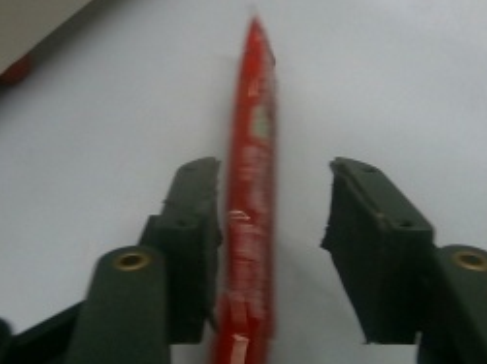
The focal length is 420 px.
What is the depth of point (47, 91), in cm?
15.0
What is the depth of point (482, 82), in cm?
17.2
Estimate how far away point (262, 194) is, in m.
0.103
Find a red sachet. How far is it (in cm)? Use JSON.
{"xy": [249, 192], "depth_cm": 10.1}
